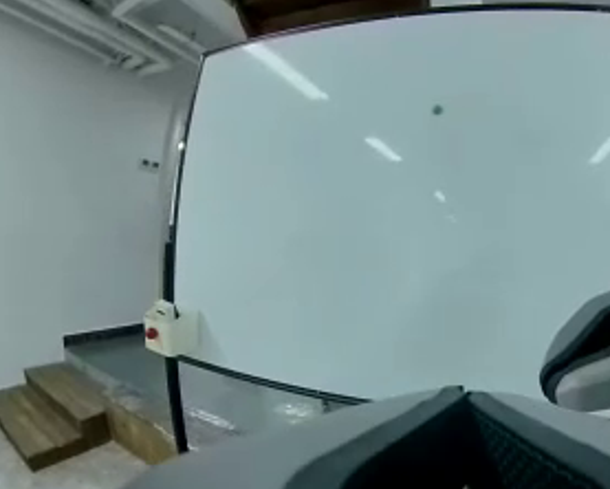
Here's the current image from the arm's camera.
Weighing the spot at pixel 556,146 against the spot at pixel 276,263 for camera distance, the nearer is the spot at pixel 556,146.
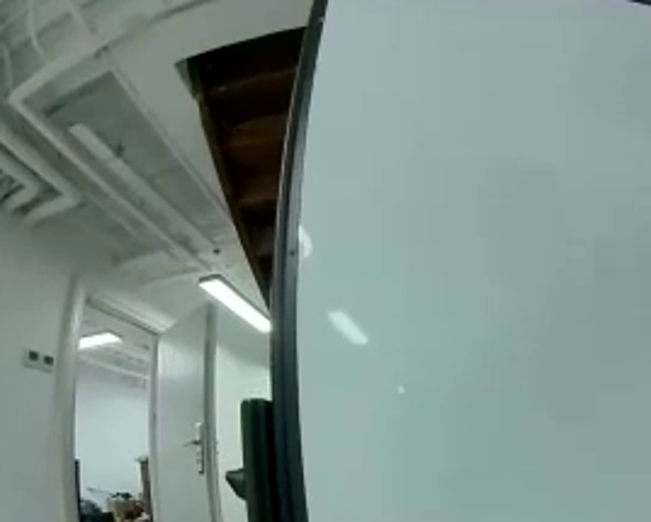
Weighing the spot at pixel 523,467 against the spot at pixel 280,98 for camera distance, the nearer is the spot at pixel 523,467.
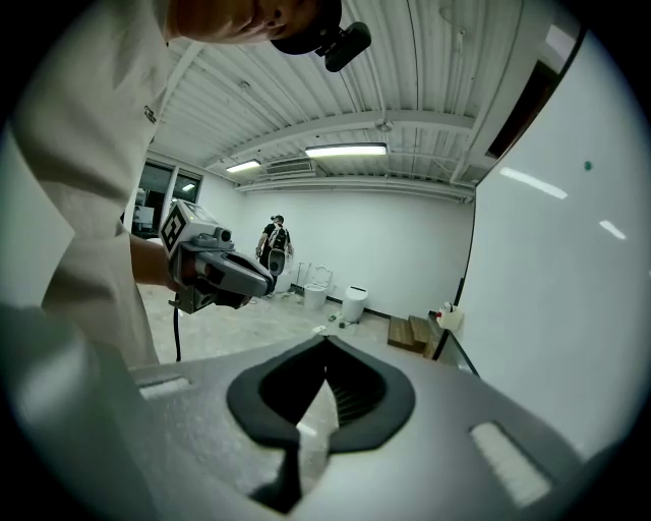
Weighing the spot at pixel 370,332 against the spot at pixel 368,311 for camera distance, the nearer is the spot at pixel 370,332.
